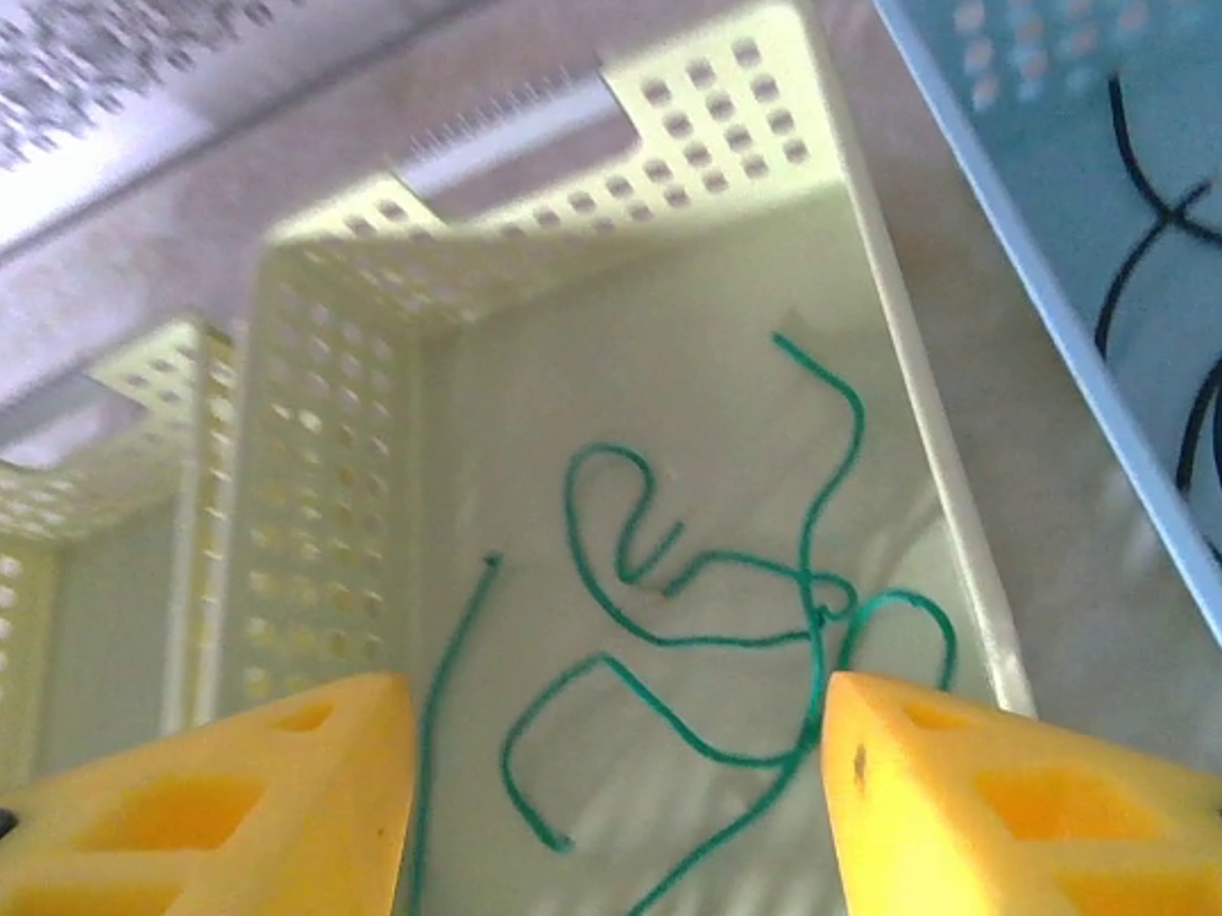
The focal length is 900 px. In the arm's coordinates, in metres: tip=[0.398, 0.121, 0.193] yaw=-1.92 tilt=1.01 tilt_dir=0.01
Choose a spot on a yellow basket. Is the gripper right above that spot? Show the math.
Yellow basket: at (434, 361)
Going straight down, the gripper lands at: (936, 783)
Error right in the image ≈ -0.173 m
Error up in the image ≈ 0.163 m
Image right, in the arm's axes = (cos(yaw), sin(yaw)) = (cos(-1.92), sin(-1.92)) = (-0.342, -0.940)
Image up, in the arm's axes = (-sin(yaw), cos(yaw)) = (0.940, -0.342)
Move = error right * image right + error up * image up = -0.173 * (-0.342, -0.940) + 0.163 * (0.940, -0.342) = (0.212, 0.107) m
New position = tip + move = (0.398, 0.121) + (0.212, 0.107) = (0.610, 0.228) m
Length of the move = sqrt(0.212^2 + 0.107^2) = 0.237 m
Lined up (within 0.02 m)? 0.237 >= 0.02, so no
